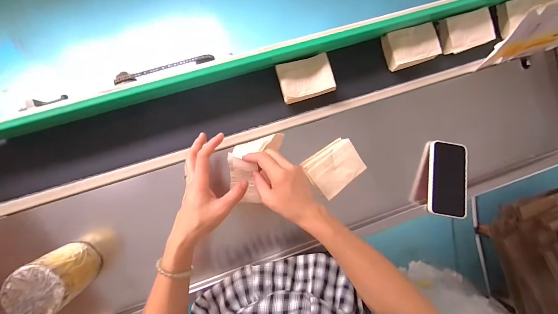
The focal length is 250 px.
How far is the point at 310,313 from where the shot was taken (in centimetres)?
30.4

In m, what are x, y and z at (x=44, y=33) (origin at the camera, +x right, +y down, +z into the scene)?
(-1.233, -0.648, 1.333)

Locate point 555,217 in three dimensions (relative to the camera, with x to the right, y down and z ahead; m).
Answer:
(1.366, 0.299, 1.255)

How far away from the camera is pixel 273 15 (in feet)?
5.058

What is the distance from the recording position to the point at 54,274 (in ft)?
1.201

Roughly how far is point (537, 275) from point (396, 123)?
107.5cm

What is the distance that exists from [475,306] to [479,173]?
0.987 meters

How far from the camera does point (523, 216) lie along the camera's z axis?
127.8cm

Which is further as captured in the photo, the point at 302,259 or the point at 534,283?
the point at 534,283

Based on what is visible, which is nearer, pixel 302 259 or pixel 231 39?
pixel 302 259

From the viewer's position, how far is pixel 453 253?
151.5 cm

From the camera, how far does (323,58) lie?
1.580 ft

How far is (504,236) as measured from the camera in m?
1.363

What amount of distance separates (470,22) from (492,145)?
1.141 ft

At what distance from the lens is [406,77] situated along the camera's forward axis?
54.2cm

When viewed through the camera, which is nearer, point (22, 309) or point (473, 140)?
point (22, 309)

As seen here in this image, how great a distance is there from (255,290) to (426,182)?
408 mm

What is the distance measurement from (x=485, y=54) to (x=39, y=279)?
875 mm

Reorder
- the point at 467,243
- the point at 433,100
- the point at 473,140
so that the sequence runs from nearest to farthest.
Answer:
the point at 473,140
the point at 433,100
the point at 467,243

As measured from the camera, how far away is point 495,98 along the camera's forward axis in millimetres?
655

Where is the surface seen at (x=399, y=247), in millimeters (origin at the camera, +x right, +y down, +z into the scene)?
(720, 542, 1517)

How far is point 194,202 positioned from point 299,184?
0.158 metres

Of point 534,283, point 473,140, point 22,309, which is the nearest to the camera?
point 22,309
